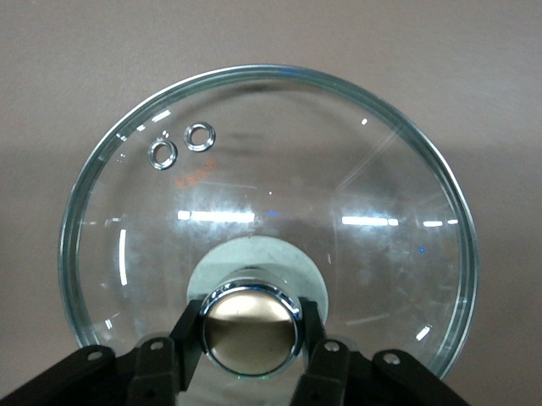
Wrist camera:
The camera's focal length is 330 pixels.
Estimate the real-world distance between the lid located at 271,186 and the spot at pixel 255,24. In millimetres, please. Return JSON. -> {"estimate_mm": 99}
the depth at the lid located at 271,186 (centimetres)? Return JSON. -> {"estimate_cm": 20.6}
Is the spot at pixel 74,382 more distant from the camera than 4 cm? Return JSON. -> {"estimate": true}
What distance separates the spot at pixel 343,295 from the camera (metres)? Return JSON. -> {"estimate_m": 0.216}
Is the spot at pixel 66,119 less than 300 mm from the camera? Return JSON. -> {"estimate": true}
